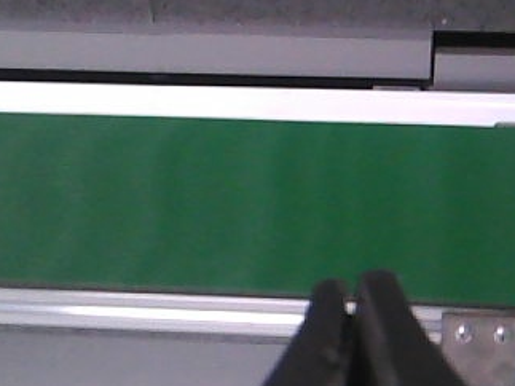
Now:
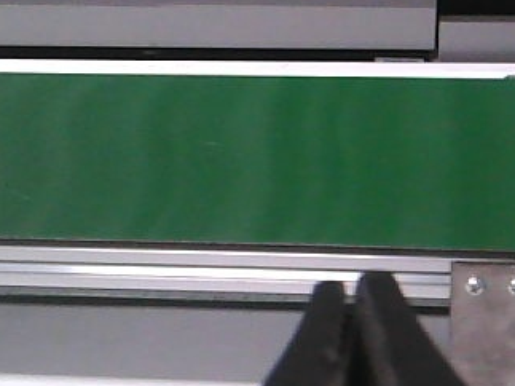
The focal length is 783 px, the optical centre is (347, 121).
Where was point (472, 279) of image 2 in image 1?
[461, 328]
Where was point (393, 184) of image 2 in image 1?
[389, 233]
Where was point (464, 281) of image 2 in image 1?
[454, 329]
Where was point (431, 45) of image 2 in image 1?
[426, 74]
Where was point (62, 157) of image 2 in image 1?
[83, 201]
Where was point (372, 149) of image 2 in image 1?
[370, 196]
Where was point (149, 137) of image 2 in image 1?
[162, 182]
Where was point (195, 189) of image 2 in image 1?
[207, 235]
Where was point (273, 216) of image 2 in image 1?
[279, 264]
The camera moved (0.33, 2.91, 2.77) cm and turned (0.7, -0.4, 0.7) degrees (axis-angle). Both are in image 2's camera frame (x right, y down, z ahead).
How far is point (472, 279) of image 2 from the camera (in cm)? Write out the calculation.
Match in image 1: (461, 328)
Lens distortion: small
Corrected for the turn = (461, 328) rotated by (-0.7, 0.4, -0.7) degrees = (470, 337)
Disparity in y = 337 − 279 = 58 px
Pixels from centre = 337 − 121 = 216 px
Depth = (focal length × move down − pixels from centre × move ahead) / disparity = (783 × 2.91 − 216 × 2.77) / 58 = (2278.53 − 598.32) / 58 = 1680.21 / 58 = 29.0 cm
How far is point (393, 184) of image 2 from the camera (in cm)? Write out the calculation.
Match in image 1: (389, 233)
Lens distortion: small
Corrected for the turn = (389, 233) rotated by (-0.7, 0.4, -0.7) degrees = (396, 242)
Disparity in y = 242 − 184 = 58 px
Pixels from centre = 242 − 121 = 121 px
Depth = (focal length × move down − pixels from centre × move ahead) / disparity = (783 × 2.91 − 121 × 2.77) / 58 = (2278.53 − 335.17) / 58 = 1943.36 / 58 = 33.5 cm
